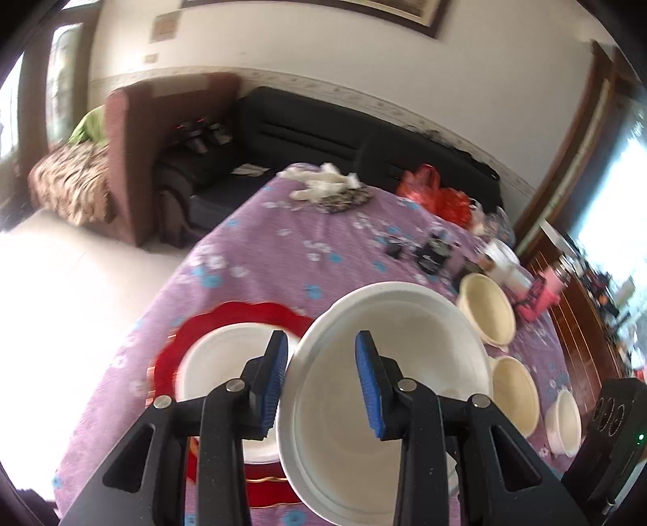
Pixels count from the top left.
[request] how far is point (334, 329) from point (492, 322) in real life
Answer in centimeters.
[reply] 43 cm
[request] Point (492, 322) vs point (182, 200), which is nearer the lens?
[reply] point (492, 322)
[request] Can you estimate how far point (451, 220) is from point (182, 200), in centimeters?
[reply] 139 cm
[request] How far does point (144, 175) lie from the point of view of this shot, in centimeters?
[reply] 93 cm
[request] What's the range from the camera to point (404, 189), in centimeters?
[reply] 116 cm
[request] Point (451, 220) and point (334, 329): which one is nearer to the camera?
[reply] point (334, 329)
